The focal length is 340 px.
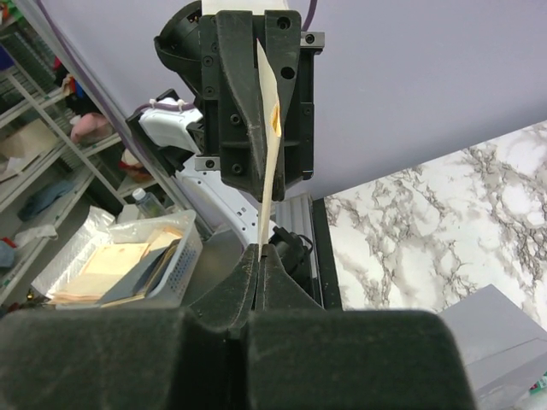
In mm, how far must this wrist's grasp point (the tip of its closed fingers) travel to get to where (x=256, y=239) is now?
416

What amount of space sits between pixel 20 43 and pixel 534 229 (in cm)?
288.1

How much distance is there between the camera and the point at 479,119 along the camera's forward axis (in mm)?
751

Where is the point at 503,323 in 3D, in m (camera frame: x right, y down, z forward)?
(0.320, 0.164, 0.466)

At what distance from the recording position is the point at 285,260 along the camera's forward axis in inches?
22.63

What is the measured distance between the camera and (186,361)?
0.039 meters

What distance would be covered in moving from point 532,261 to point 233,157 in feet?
1.739

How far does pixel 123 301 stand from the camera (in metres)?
0.679

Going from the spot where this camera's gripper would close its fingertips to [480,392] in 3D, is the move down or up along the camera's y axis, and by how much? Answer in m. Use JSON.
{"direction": "down", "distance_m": 0.215}

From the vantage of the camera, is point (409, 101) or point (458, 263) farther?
point (409, 101)

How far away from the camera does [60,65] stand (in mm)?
2150

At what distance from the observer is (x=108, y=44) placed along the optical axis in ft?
2.106

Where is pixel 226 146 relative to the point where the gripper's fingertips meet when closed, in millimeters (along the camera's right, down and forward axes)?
(-24, -57, 57)

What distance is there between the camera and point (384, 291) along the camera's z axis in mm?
582

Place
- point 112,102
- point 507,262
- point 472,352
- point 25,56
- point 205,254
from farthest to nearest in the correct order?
point 25,56 → point 205,254 → point 112,102 → point 507,262 → point 472,352

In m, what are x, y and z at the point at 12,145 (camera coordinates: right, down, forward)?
(-1.703, -0.396, 2.143)

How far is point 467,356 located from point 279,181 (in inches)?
17.87

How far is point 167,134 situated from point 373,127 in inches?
18.95

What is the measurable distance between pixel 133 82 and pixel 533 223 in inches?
31.13

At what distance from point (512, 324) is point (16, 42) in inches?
114.74

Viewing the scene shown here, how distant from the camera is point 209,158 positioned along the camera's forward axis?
0.727 feet

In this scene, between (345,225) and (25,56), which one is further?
(25,56)

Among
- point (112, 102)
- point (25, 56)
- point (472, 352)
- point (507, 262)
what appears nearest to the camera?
point (472, 352)

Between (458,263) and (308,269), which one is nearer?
(458,263)

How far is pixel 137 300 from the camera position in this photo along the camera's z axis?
671mm

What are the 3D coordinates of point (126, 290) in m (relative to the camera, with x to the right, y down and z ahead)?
(-0.308, 0.174, 0.690)

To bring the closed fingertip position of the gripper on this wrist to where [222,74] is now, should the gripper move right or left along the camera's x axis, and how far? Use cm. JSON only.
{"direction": "left", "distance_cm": 2.6}
